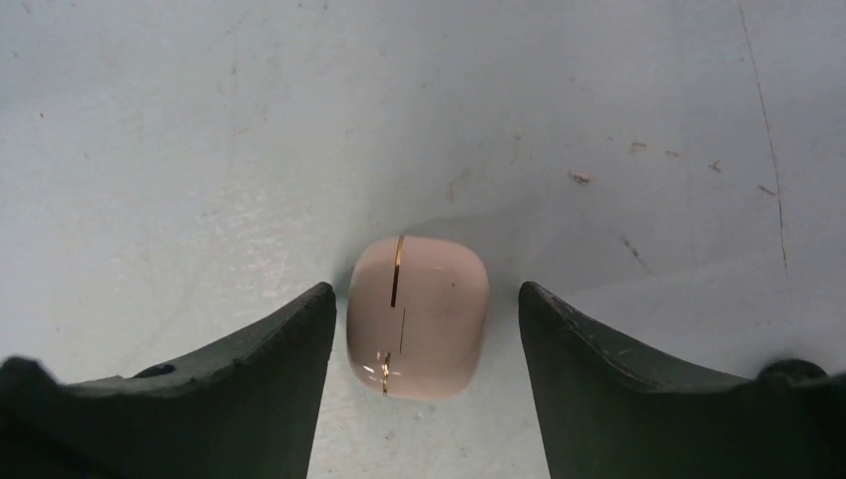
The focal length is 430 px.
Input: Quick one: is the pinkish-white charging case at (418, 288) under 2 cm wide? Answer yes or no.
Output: No.
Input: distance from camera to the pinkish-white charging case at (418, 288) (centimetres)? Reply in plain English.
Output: That's 12.8 cm.
